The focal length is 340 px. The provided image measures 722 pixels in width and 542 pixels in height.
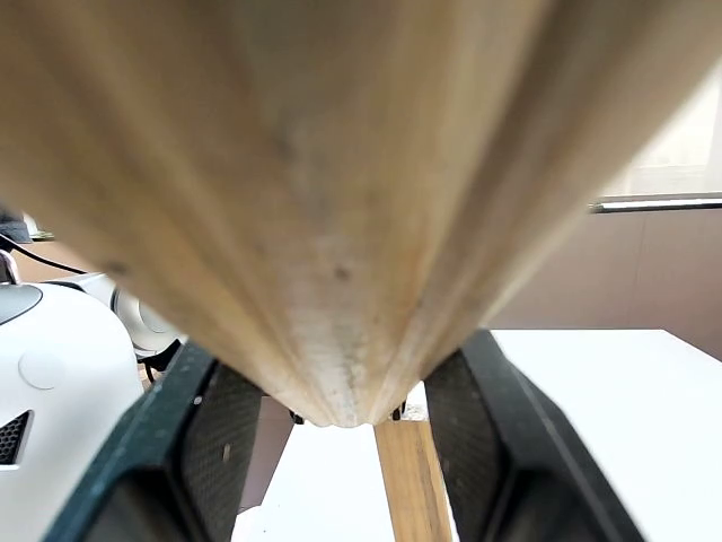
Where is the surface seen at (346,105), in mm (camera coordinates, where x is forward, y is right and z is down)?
(34, -1, -18)

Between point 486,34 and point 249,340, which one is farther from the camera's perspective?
point 249,340

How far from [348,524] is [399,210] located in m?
0.430

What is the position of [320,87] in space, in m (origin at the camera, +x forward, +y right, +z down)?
(0.033, -0.003, -0.019)

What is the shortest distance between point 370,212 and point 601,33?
0.090 feet

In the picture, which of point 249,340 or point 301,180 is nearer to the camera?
point 301,180

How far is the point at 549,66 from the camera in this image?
0.109ft

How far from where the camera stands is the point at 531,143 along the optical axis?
0.038 metres

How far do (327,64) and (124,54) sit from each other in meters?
0.019

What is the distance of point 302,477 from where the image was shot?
44.7 cm

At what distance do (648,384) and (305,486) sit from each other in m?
0.570

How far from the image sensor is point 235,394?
71 millimetres

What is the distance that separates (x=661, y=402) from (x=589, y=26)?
68.8 centimetres

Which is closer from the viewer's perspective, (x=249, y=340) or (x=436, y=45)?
(x=436, y=45)

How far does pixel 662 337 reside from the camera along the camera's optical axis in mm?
712

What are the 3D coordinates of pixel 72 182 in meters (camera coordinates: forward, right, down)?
(0.038, -0.031, -0.012)

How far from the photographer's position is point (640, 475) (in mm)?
399

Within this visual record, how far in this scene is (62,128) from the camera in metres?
0.035

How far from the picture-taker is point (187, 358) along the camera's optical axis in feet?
0.222

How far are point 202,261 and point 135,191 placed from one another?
0.011m

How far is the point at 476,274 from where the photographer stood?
52 mm
